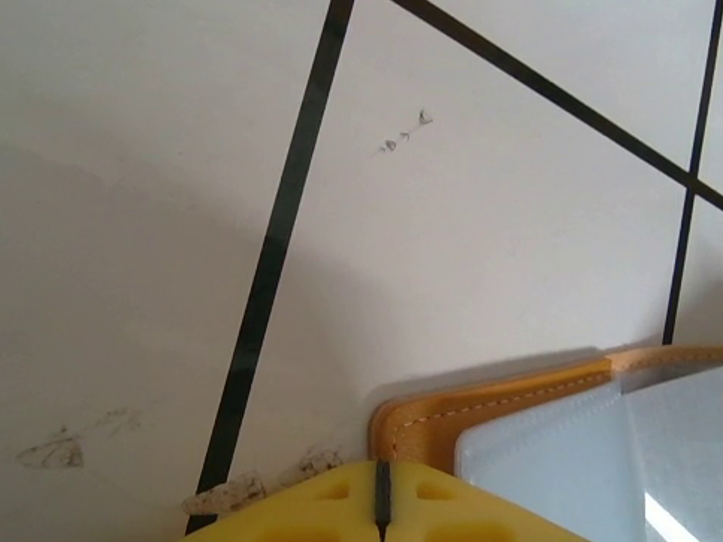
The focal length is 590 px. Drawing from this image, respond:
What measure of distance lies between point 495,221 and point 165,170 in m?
0.060

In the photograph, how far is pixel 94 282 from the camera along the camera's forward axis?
76 millimetres

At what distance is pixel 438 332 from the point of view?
10.3cm

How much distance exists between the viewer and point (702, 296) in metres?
0.145

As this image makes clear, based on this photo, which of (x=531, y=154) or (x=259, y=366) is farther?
(x=531, y=154)

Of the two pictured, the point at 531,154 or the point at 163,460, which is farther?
the point at 531,154

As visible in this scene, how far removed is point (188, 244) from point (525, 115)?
7.0 cm

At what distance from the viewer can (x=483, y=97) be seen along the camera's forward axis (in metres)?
0.109

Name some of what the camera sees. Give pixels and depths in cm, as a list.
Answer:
- holder (496,408): 10.8 cm

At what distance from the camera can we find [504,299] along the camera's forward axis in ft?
0.364

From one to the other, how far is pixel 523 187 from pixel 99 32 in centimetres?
7.7

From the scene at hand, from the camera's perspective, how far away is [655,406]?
122 millimetres

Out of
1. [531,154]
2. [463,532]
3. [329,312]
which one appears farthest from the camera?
[531,154]

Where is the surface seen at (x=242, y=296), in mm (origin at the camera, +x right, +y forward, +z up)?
(-17, 85, -4)

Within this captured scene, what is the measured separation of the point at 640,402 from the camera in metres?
0.122

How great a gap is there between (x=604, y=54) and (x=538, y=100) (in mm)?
24

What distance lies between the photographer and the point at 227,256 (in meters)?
0.084

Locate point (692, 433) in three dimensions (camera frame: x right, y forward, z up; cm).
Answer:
(7.0, 12.3, -3.5)
